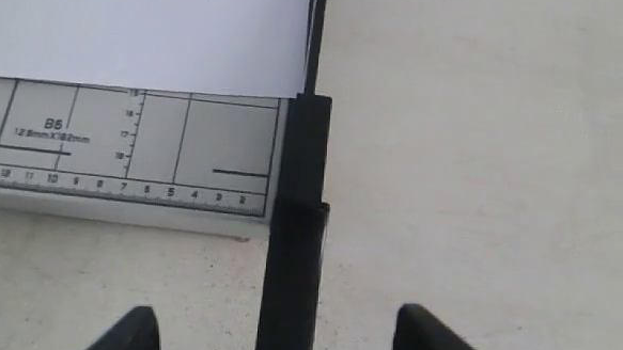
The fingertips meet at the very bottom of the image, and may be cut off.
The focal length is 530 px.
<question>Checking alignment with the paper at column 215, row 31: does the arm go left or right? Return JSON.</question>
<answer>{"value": "left"}</answer>
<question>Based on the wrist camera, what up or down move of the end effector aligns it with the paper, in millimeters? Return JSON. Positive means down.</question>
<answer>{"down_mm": -60}</answer>
